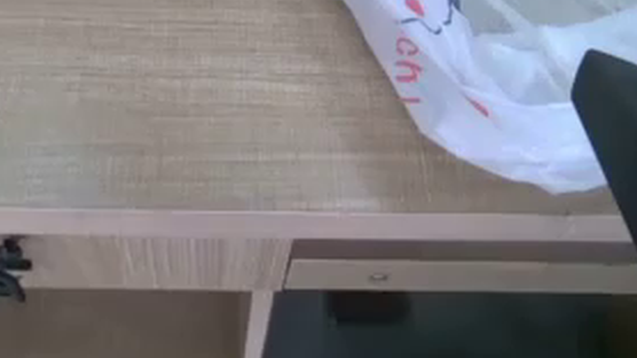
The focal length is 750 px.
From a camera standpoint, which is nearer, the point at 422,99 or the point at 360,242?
the point at 422,99

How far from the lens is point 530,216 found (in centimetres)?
36.7

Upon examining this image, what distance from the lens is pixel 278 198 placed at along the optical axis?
349mm

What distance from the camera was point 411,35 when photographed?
1.096ft

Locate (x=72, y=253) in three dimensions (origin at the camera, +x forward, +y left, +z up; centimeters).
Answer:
(38.0, 12.9, -3.9)

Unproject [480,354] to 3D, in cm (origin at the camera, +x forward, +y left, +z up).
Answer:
(108.0, -21.3, -23.6)

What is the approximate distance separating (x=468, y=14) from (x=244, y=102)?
0.423ft

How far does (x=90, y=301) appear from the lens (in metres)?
0.882

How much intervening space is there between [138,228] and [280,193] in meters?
0.069

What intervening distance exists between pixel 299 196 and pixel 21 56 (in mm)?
157

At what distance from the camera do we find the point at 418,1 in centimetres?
33.6

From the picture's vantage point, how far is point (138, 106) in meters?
0.357

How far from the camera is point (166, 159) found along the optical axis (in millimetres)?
347

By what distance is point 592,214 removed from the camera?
371 mm

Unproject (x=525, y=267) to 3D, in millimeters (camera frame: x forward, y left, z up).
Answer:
(454, -116, -49)

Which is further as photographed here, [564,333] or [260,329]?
[564,333]

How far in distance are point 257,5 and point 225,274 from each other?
0.153 meters

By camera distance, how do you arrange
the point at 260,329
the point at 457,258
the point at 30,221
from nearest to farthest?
the point at 30,221 → the point at 457,258 → the point at 260,329

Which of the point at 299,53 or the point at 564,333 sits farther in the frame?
the point at 564,333

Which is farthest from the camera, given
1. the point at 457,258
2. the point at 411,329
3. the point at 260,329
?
the point at 411,329

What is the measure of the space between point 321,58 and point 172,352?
0.585 meters

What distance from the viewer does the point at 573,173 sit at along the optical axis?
1.167 feet

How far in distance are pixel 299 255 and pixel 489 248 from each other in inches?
4.07
